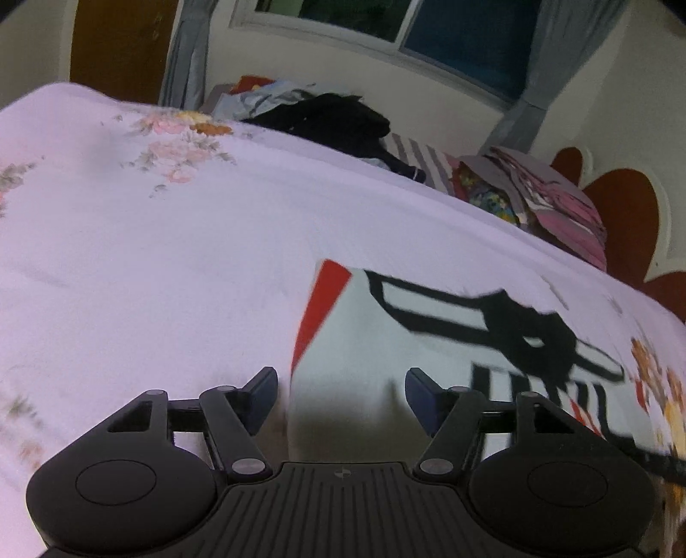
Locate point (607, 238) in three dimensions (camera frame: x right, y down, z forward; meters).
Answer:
(1.204, -0.272, 1.074)

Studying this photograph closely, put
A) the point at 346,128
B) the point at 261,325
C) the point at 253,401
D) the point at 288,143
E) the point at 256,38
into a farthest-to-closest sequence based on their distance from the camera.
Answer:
the point at 256,38 → the point at 346,128 → the point at 288,143 → the point at 261,325 → the point at 253,401

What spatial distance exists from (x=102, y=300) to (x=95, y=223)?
0.083 m

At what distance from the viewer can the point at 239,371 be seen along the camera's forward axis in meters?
0.178

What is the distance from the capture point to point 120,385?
14.2 centimetres

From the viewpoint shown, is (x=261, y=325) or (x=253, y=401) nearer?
(x=253, y=401)

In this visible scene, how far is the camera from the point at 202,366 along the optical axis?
17.1cm

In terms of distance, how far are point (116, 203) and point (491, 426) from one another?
30.6 cm

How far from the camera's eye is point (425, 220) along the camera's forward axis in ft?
1.184

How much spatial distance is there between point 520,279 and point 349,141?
2.583 ft

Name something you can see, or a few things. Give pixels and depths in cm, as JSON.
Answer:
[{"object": "bed", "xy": [172, 258], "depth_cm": 21.1}]

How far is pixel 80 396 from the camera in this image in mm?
126

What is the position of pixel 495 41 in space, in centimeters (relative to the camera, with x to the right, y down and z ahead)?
(81.9, -138.6, 116.4)

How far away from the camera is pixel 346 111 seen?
99.6 cm

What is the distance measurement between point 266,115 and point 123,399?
1.013 m

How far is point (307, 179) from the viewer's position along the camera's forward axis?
1.105 ft

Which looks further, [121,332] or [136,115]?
[136,115]

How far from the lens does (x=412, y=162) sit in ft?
4.227
